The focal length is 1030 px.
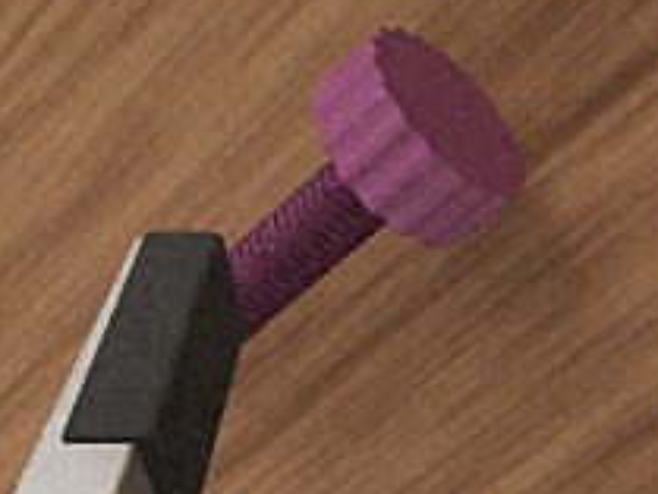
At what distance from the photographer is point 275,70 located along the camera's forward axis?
0.265 meters

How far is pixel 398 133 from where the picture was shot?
20.4cm

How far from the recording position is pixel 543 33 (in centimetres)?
23.2

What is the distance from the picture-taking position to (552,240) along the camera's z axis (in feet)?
0.813

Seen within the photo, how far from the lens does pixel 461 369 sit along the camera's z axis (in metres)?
0.270

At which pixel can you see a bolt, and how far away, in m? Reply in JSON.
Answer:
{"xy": [395, 158], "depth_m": 0.207}
